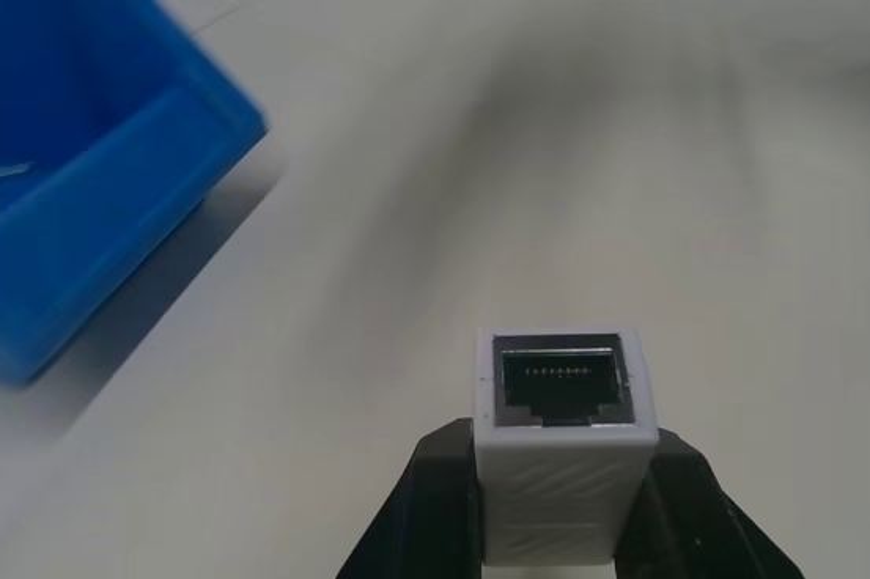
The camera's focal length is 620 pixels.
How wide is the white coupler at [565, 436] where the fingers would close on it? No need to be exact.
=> About 2cm.
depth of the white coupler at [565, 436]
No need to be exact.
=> About 7cm.
